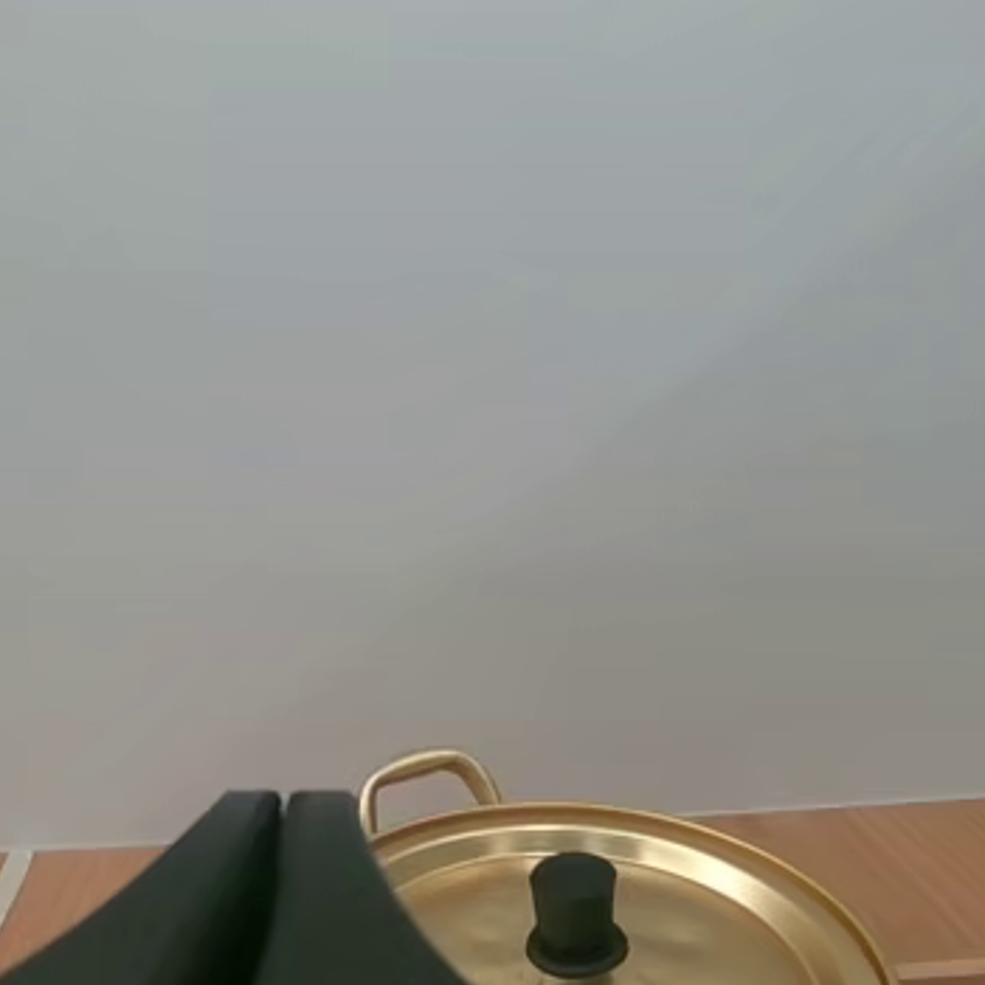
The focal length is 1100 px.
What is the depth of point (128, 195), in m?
0.413
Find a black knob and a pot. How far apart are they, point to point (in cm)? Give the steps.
Black knob: pixel (578, 944), depth ~ 29.1 cm
Pot: pixel (674, 958), depth ~ 29.8 cm
Offset in the image plane ~ 2.8 cm
Depth offset = 29.8 - 29.1 = 0.7 cm
Distance = sqrt(offset in the image plane**2 + depth offset**2) = sqrt(2.8**2 + 0.7**2) = 2.9 cm
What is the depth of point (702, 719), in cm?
50.3
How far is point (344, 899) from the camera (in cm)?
9.5
